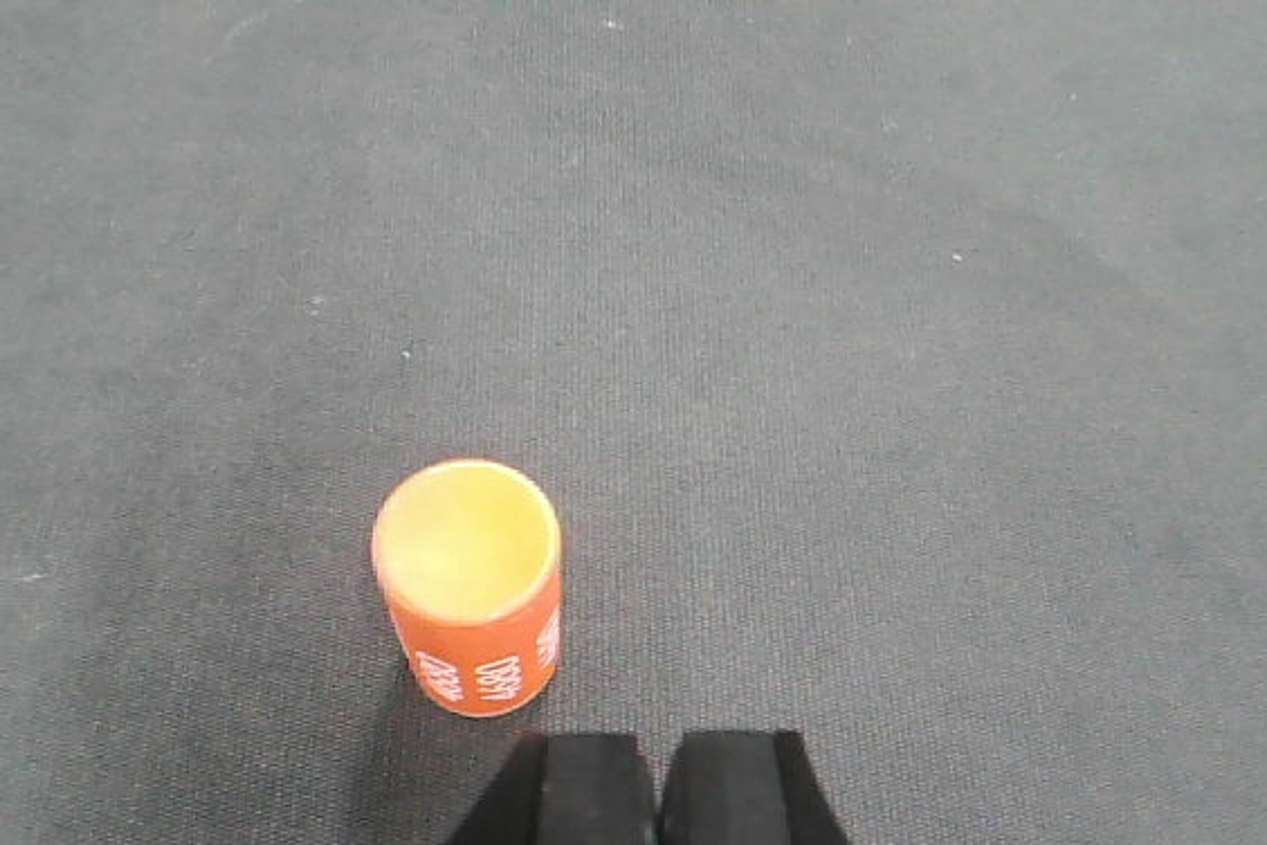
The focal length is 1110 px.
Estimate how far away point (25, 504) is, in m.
0.351
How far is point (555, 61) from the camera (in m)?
0.449
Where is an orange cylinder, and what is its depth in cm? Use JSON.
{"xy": [468, 533], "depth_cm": 27.0}
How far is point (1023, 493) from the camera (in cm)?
36.7
